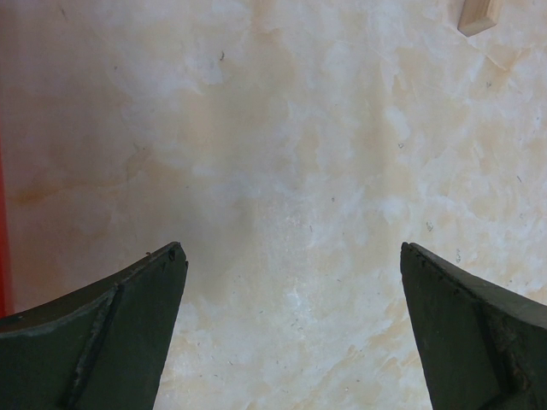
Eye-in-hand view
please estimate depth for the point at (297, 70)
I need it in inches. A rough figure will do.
Approximately 8 in
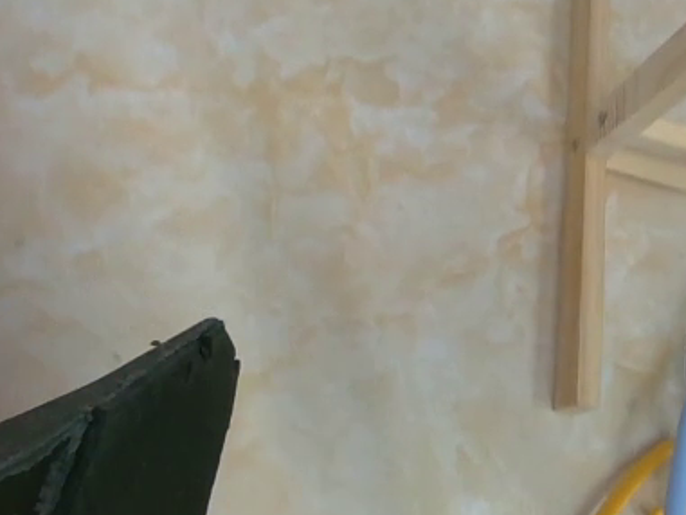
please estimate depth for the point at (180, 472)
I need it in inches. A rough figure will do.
Approximately 5 in
